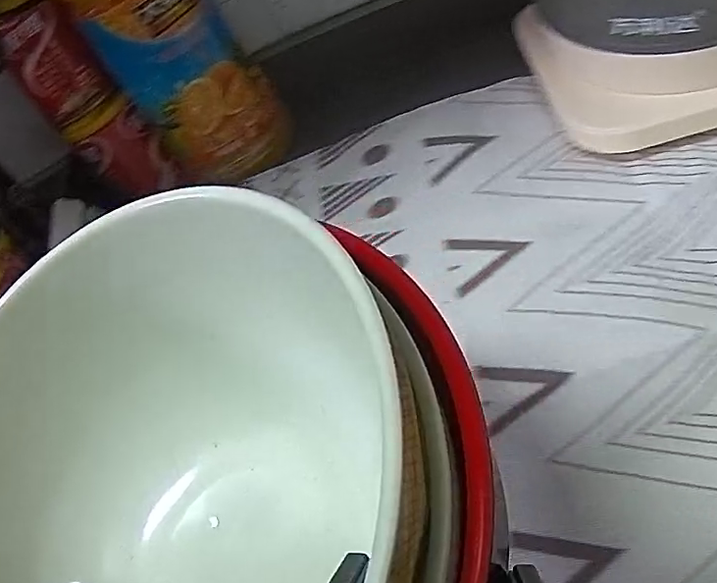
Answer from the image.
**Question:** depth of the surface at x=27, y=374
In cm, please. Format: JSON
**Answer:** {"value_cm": 18.1}

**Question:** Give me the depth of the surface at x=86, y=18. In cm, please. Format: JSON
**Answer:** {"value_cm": 38.2}

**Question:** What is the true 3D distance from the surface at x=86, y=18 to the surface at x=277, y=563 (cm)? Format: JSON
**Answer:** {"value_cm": 33.7}

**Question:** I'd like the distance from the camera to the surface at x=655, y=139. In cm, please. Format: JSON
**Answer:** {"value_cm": 34.0}

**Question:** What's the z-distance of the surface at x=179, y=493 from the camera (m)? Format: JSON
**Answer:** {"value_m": 0.193}

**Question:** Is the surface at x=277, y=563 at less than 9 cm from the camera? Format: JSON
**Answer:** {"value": false}

